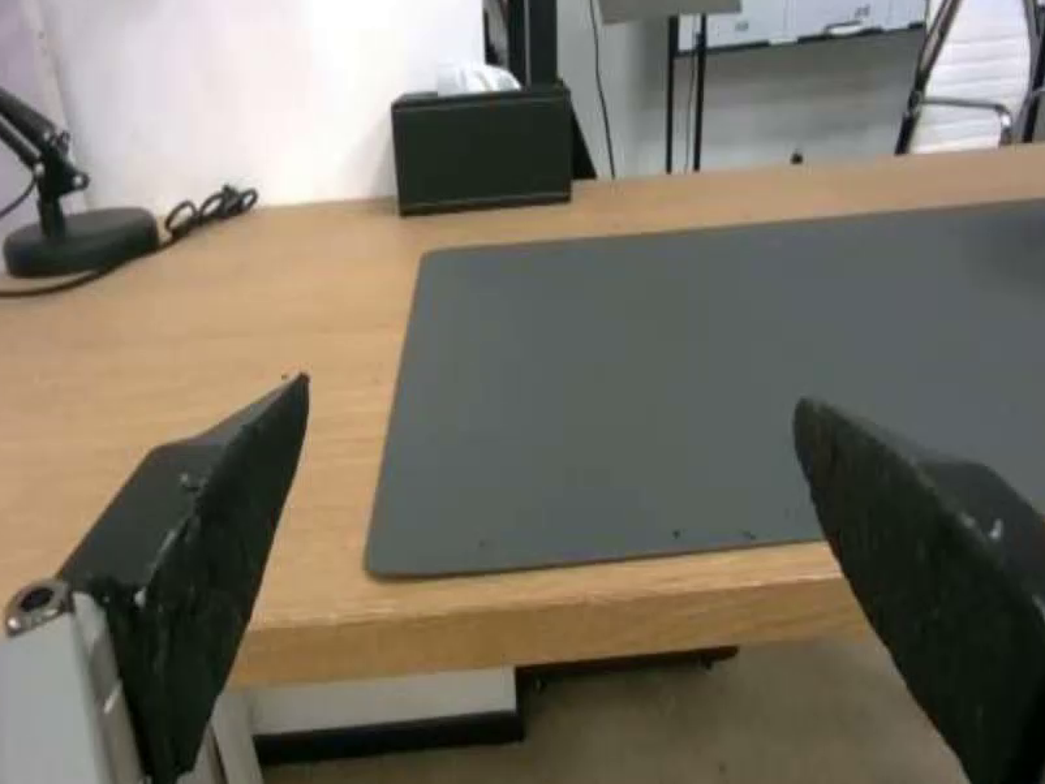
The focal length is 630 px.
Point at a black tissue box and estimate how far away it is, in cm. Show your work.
Position in the image: (489, 149)
Edges: (395, 155), (571, 143)
Size in pixels = sqrt((571 - 395)^2 + (155 - 143)^2) = 176 px
Physical size: about 19.7 cm
Distance = focal length * physical size / size in pixels = 630 * 19.7 / 176 = 70.5 cm
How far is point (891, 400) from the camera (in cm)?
32.9
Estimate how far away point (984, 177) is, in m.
0.70
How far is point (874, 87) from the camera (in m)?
2.92
